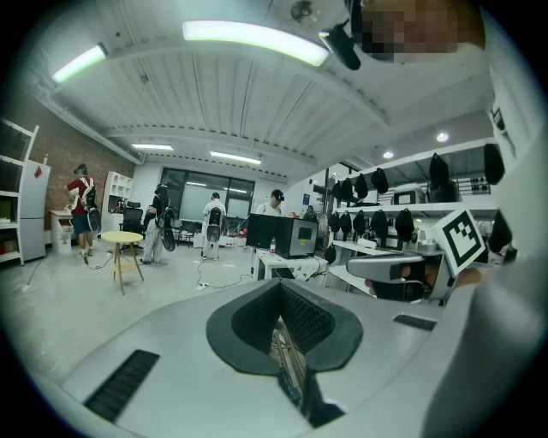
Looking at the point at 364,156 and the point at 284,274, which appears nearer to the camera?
the point at 284,274

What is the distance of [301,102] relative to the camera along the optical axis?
149.5 cm

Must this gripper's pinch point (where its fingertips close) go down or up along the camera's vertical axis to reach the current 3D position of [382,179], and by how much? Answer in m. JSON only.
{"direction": "up", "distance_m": 0.407}

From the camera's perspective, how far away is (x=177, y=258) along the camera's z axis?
2.481 m

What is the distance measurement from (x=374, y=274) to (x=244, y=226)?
465.3 centimetres

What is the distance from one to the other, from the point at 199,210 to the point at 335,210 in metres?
4.330

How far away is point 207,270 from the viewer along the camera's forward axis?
226.7 centimetres

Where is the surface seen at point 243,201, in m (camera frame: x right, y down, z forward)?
(-1.183, -0.573, 4.658)

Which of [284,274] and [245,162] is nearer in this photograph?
[284,274]

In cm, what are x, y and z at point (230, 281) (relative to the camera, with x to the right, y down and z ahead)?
(-77.6, 112.6, 202.8)

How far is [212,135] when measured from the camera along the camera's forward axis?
7.661 ft

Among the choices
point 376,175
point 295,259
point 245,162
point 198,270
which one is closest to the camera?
point 376,175

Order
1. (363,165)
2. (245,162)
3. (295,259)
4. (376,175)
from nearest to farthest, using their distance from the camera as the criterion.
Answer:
(376,175) → (295,259) → (245,162) → (363,165)

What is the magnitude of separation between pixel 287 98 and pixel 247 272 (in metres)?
3.131

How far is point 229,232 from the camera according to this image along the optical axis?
4391 millimetres

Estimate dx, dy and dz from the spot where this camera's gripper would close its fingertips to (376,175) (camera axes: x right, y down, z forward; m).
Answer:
(0.966, -0.453, 0.926)

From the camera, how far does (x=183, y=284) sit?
1.615m

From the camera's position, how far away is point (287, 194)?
194.97 inches

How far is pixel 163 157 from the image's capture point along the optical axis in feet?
11.188

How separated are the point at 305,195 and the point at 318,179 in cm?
115.0

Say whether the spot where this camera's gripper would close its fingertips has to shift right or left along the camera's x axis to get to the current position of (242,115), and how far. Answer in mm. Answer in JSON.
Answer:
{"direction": "left", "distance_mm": 579}

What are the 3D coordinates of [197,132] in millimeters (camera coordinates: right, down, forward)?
(-1671, -1816, 2216)

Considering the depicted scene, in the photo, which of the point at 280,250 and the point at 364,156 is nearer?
the point at 280,250

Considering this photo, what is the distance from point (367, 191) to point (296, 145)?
2.057 m

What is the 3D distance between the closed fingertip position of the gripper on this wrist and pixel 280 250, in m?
1.455

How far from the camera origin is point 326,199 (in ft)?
18.642

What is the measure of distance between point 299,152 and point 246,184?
241.8 cm
